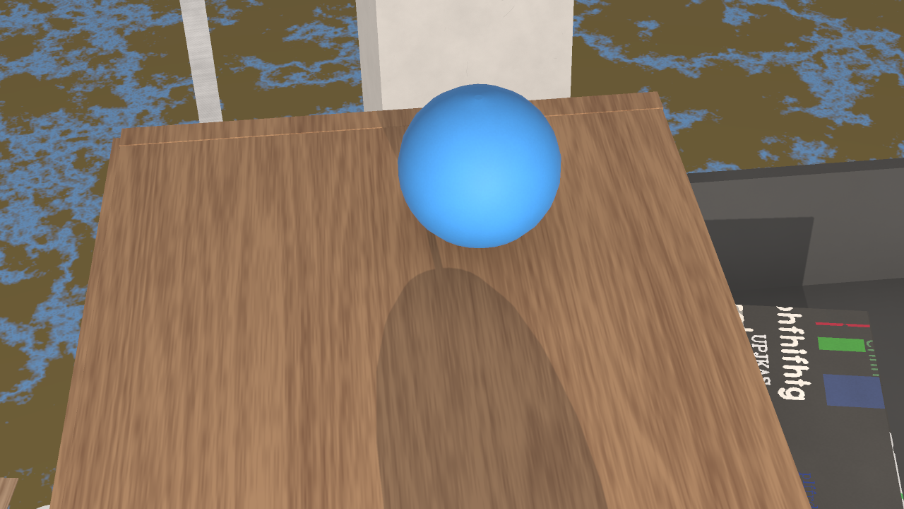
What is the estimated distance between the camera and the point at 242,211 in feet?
2.000

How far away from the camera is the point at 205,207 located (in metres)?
0.612

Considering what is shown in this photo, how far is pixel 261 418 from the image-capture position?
51.3cm

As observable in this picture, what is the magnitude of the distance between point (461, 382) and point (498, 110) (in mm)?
107

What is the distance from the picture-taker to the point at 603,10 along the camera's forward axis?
2.894m

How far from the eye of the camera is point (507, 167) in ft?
1.779

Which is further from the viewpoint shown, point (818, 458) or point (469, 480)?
point (818, 458)

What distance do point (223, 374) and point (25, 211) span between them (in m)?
1.990

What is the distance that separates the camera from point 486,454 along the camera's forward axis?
0.496 m

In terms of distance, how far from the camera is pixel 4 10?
116.33 inches

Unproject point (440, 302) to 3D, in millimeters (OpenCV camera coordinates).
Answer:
(-5, 19, 560)

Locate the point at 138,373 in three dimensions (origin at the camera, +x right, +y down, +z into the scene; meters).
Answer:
(-0.119, 0.045, 0.532)

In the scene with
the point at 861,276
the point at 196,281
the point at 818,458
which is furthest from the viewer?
the point at 861,276

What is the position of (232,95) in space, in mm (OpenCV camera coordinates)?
(-419, -302, 2677)

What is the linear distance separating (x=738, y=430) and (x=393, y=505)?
0.416ft

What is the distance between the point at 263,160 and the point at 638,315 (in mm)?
193

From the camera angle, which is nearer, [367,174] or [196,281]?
[196,281]

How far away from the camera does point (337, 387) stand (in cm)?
52.4

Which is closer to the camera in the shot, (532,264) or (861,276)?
(532,264)

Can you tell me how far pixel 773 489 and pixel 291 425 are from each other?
0.172 metres

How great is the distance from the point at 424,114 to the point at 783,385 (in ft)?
0.587

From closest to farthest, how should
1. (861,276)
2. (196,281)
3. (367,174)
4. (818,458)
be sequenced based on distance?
1. (818,458)
2. (196,281)
3. (367,174)
4. (861,276)

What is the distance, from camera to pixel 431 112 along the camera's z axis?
0.556 meters
